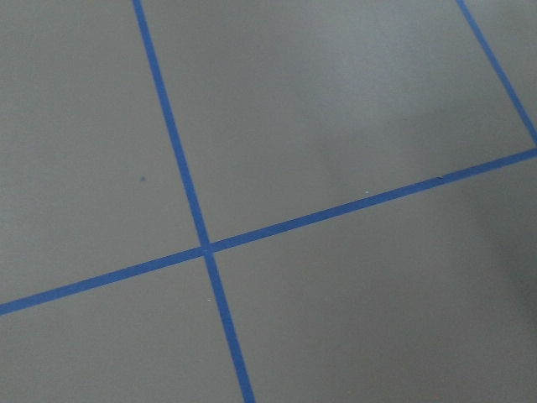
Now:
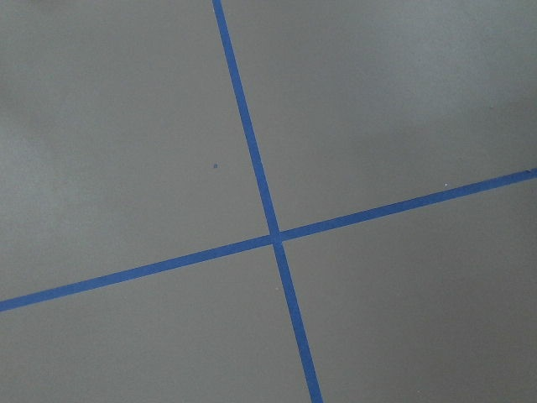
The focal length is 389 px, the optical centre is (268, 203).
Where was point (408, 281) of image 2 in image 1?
[334, 285]
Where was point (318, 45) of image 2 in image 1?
[244, 60]
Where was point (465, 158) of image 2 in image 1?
[383, 166]
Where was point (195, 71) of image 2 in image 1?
[120, 84]
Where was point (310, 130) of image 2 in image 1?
[239, 142]
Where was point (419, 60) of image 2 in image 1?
[340, 75]
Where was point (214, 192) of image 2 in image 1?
[142, 206]
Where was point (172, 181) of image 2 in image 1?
[98, 197]
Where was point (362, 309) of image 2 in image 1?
[293, 314]
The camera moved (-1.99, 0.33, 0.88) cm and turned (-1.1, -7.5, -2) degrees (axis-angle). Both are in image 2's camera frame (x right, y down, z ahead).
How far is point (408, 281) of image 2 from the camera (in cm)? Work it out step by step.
In image 1: (334, 285)
Lens distortion: small
Without the rotation = (334, 285) rotated by (1.1, 7.5, 2) degrees = (385, 283)
Shift in x = 385 - 408 = -23 px
Pixels from centre = 385 - 268 = 117 px
Depth = (focal length · move right - pixels from centre · move ahead) / shift = (389 · (-1.99) - 117 · 0.88) / (-23) = (-774.11 - 102.96) / (-23) = -877.07 / (-23) = 38.1 cm
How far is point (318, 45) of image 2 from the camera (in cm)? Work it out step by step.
In image 1: (244, 60)
Lens distortion: small
Without the rotation = (244, 60) rotated by (1.1, 7.5, 2) degrees = (300, 51)
Shift in x = 300 - 318 = -18 px
Pixels from centre = 300 - 268 = 32 px
Depth = (focal length · move right - pixels from centre · move ahead) / shift = (389 · (-1.99) - 32 · 0.88) / (-18) = (-774.11 - 28.16) / (-18) = -802.27 / (-18) = 44.6 cm
